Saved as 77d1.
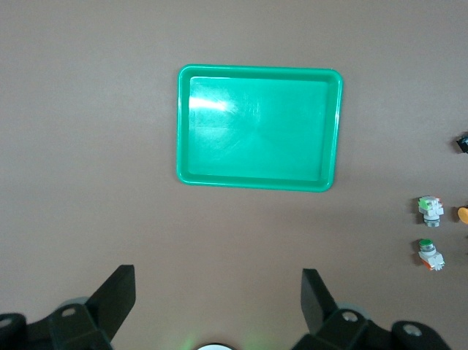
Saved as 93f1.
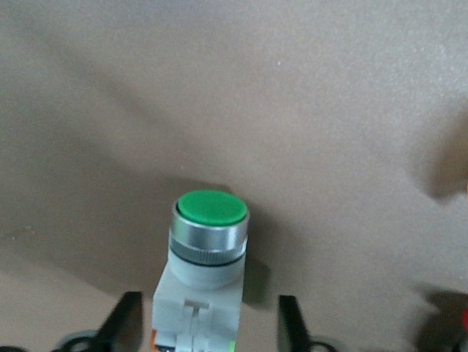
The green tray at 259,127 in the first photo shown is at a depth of 0.616 meters.
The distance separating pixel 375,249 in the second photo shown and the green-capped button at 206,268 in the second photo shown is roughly 0.071 meters.
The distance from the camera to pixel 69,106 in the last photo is 0.141 meters.
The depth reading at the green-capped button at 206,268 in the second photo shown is 0.126 meters.
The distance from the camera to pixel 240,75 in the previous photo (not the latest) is 0.594 meters.
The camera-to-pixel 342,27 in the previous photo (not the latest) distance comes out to 0.574 meters.
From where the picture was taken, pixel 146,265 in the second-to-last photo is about 0.684 meters away.
